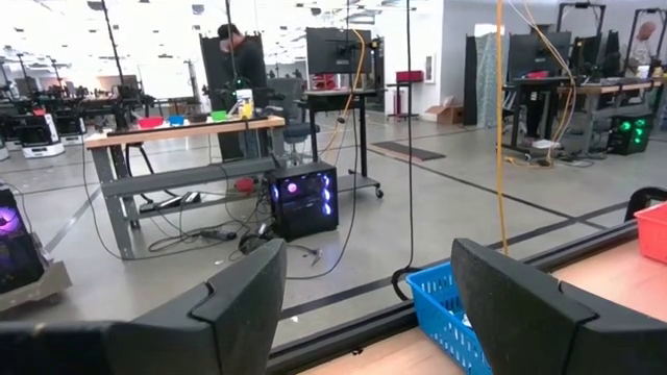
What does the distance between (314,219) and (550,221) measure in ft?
4.655

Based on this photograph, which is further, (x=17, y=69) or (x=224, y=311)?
(x=17, y=69)

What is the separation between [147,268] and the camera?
182.1 centimetres

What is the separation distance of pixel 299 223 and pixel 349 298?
720mm

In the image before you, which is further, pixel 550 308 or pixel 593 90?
pixel 593 90

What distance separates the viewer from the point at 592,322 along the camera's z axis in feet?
0.185

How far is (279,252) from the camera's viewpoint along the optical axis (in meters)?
0.096

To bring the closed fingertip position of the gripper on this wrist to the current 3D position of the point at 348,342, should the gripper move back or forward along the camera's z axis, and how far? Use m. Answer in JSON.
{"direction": "forward", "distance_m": 0.195}

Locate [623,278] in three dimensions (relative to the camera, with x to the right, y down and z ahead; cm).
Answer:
(33.3, 10.2, 38.6)

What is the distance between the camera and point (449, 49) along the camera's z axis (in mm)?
4407

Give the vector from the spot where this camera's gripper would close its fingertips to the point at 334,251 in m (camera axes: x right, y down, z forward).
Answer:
(-0.022, 0.312, 1.731)

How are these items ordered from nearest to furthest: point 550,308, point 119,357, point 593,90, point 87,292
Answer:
point 119,357, point 550,308, point 87,292, point 593,90

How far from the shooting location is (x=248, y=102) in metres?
2.368

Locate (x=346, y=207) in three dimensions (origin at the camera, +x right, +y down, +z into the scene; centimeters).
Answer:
(7.4, 12.1, 240.4)

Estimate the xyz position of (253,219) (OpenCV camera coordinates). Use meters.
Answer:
(-0.573, 0.199, 2.351)

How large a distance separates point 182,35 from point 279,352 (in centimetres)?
417.7

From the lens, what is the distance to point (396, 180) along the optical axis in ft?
9.395

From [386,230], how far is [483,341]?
6.499 ft

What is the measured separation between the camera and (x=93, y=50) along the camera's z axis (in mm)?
3551

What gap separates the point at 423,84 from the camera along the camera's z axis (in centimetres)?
472.9

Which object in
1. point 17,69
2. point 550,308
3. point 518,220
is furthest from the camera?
point 17,69

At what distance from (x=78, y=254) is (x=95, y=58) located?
8.584ft

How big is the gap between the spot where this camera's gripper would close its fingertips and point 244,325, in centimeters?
4.9

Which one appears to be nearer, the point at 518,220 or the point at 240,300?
the point at 240,300

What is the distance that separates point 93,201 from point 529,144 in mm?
4032

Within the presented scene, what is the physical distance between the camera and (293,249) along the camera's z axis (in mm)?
1897

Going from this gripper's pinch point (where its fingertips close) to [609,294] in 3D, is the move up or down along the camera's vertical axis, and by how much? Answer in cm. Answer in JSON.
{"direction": "down", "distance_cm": 9.3}
